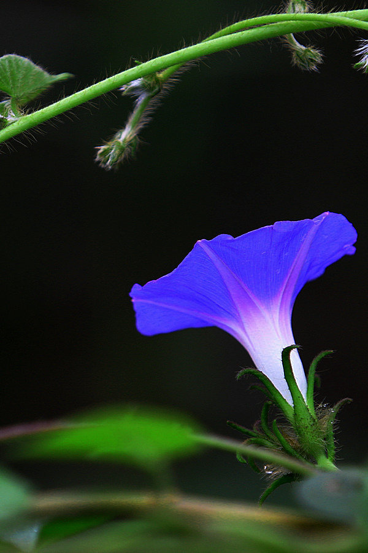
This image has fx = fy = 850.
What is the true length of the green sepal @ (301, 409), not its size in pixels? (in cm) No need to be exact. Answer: 2 centimetres
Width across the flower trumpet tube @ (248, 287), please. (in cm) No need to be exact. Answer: 4 centimetres
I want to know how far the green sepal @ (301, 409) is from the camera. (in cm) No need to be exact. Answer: 16 centimetres
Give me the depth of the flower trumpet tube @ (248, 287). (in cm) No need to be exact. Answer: 18 centimetres
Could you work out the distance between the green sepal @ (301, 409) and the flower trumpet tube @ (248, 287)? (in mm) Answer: 31 millimetres
